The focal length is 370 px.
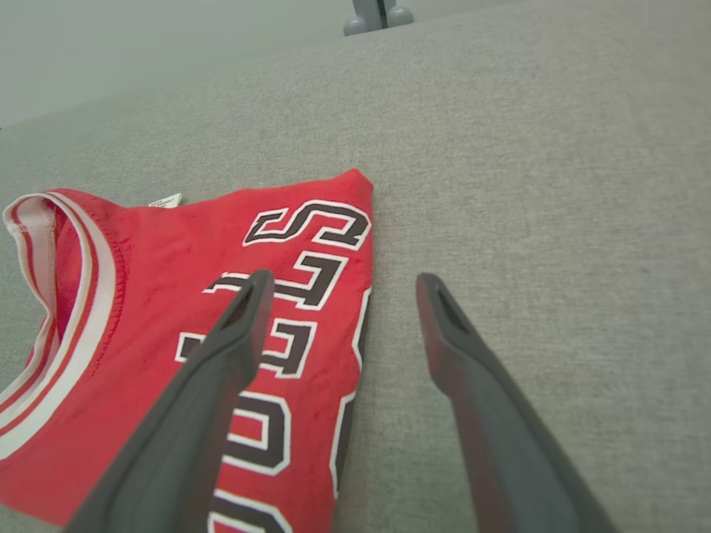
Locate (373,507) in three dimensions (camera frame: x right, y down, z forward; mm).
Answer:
(7, 94, 140)

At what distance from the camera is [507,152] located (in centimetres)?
19.6

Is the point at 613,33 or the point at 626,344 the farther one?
the point at 613,33

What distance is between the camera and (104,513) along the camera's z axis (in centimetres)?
5.0

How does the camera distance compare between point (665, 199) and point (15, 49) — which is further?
point (15, 49)

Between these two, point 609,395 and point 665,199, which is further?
point 665,199

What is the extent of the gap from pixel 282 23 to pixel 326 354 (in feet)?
2.013

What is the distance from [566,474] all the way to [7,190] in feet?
1.586

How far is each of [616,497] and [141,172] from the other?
34.0cm

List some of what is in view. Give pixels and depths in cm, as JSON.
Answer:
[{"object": "jersey", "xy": [158, 296], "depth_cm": 18.0}]

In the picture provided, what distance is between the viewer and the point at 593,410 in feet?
0.442

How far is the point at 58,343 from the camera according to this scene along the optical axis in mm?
183

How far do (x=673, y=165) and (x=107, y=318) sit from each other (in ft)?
0.943

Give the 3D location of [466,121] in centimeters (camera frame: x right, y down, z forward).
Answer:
(6.7, -8.7, 21.6)

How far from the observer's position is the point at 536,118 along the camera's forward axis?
0.670 feet

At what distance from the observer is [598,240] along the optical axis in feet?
0.531

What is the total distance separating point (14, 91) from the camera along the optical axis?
2.481 feet

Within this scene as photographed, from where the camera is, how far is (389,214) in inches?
7.72
